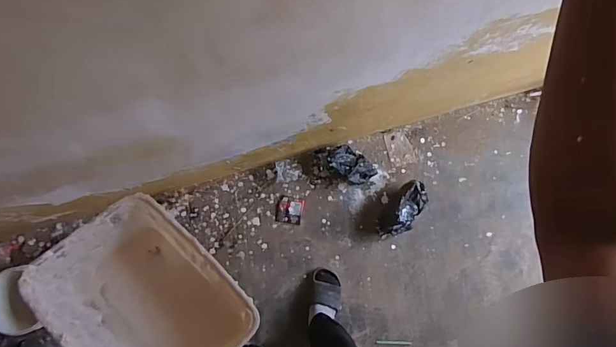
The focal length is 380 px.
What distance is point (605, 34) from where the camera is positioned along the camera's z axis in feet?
0.734

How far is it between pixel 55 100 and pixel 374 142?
3.183 feet

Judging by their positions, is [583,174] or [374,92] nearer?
[583,174]

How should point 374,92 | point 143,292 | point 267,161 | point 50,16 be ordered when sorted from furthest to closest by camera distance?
point 267,161, point 374,92, point 50,16, point 143,292

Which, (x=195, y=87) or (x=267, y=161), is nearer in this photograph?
(x=195, y=87)

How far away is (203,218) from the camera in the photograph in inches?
53.65

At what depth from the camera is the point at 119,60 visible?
61.6 cm

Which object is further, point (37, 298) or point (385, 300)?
point (385, 300)

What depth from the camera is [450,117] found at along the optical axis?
4.595ft

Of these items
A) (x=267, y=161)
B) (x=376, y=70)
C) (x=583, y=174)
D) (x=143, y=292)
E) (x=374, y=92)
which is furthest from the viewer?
(x=267, y=161)

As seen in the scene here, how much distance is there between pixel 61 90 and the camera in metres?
0.630

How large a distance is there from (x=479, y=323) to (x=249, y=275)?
0.832 m

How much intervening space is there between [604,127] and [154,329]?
428mm

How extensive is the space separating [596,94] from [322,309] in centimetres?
113.0

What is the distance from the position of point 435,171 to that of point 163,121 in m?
0.957

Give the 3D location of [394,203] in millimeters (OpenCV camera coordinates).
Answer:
(317, 111, 1350)

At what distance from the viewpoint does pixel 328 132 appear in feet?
3.968

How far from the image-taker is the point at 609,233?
0.262 metres

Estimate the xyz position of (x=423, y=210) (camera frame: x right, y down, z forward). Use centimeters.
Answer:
(42.5, 13.5, 135.2)

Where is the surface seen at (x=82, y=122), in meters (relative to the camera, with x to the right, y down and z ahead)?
(-0.364, -0.081, 0.703)

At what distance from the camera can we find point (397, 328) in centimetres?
129.7

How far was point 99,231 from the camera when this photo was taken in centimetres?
38.2

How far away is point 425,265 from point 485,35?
837mm
